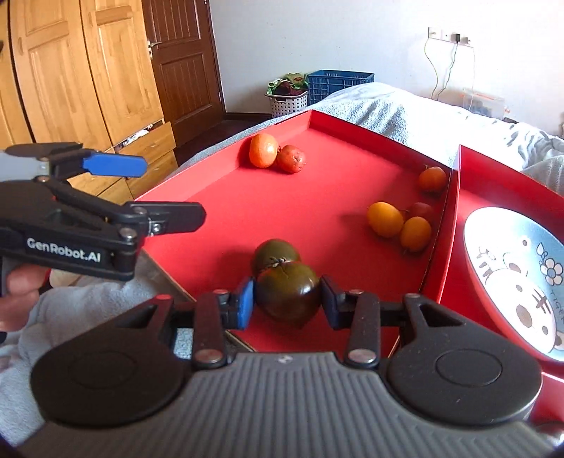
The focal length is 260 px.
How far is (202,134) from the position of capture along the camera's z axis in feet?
7.725

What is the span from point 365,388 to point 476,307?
0.648 ft

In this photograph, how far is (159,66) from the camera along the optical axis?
67.37 inches

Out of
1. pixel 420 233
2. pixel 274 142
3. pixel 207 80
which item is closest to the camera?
pixel 420 233

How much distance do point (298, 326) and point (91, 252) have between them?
103mm

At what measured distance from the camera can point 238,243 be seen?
0.233 metres

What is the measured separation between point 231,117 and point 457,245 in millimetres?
2700

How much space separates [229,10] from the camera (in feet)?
6.055

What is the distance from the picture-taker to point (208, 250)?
0.224 m

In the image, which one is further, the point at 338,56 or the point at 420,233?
the point at 338,56

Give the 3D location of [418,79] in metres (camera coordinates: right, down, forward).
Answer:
(0.982, -1.022, 1.559)

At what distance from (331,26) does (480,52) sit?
45.58 inches

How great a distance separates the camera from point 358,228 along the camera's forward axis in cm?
25.8

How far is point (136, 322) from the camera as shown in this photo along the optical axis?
0.232 ft

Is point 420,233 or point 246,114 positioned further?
point 246,114

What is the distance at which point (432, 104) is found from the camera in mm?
796

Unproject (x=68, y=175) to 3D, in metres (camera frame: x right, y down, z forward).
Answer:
(-0.158, -0.030, 0.140)

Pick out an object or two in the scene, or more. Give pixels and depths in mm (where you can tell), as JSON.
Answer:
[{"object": "dark green-brown tomato", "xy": [288, 294], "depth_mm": 123}, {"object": "red fruit", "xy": [291, 159], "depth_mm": 304}, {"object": "blue cartoon plate", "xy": [518, 278]}, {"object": "red tray", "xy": [218, 207], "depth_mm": 266}]
